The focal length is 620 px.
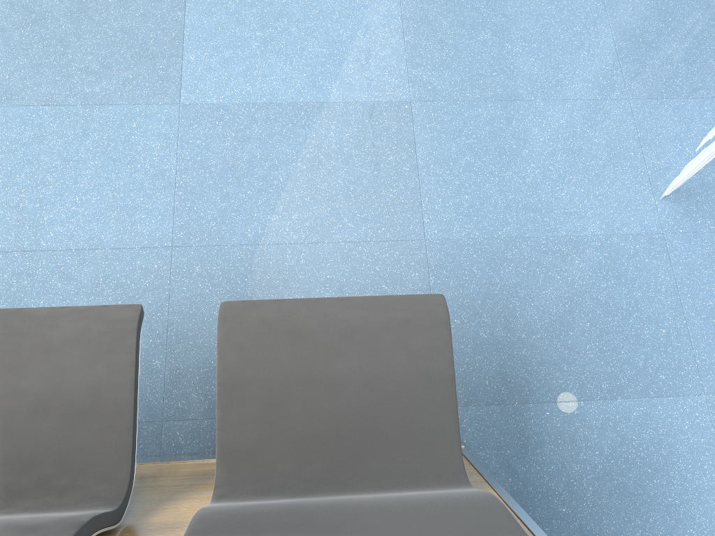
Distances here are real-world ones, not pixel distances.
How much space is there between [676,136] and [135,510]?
6.30 feet

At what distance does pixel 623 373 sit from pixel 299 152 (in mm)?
1146

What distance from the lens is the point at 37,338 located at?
49.4 inches

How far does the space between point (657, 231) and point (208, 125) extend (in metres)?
1.42

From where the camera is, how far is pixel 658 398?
171cm

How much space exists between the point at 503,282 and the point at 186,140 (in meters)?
1.06

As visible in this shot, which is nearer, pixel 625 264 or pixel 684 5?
pixel 625 264

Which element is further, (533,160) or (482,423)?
(533,160)

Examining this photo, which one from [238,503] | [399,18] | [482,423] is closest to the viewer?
[238,503]

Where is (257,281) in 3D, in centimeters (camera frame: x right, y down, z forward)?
(-28, 4, 176)

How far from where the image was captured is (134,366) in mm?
1253

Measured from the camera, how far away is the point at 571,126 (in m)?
2.02

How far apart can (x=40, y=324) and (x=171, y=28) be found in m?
1.21

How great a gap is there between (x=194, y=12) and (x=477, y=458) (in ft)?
5.52

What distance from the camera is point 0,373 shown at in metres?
1.23

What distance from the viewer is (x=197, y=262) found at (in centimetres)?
177

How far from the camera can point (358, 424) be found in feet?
4.12

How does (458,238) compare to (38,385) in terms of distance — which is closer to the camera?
(38,385)

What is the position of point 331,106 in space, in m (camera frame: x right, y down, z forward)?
(-0.08, -0.52, 1.99)

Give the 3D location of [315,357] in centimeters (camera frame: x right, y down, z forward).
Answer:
(-9, 19, 128)

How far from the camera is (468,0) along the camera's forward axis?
219cm

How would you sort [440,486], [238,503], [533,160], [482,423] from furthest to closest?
[533,160] → [482,423] → [440,486] → [238,503]

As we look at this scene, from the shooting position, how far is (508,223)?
73.9 inches
